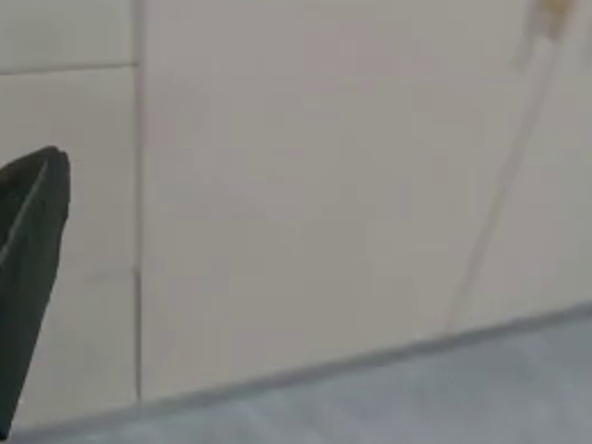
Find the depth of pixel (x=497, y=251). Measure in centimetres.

About 98.7 cm.

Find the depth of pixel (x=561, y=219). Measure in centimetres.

About 98.6 cm.

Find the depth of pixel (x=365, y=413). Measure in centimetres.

About 104.3 cm.

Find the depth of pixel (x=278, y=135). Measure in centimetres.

About 73.0 cm.

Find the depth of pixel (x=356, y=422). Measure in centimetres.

About 102.9 cm.

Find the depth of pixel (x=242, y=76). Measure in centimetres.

About 66.9 cm.

